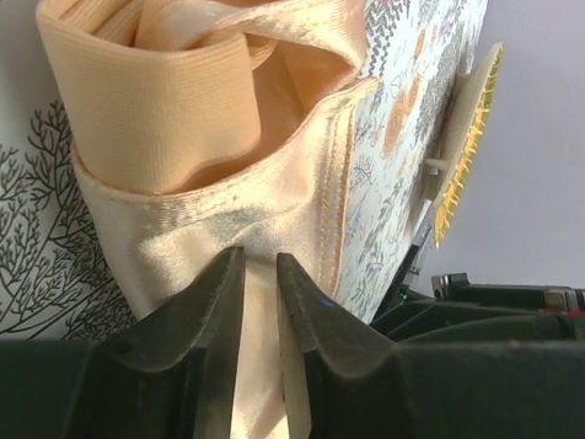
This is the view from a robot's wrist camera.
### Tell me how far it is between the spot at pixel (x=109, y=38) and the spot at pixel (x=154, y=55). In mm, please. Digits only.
16

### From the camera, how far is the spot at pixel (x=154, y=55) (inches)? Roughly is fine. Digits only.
3

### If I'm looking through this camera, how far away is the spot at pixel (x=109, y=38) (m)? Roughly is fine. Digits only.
0.08

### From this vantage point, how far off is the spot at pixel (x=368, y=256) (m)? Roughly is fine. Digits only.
0.38

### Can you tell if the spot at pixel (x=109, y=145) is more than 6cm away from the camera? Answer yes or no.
Yes.

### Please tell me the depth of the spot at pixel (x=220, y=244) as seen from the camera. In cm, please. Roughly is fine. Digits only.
12

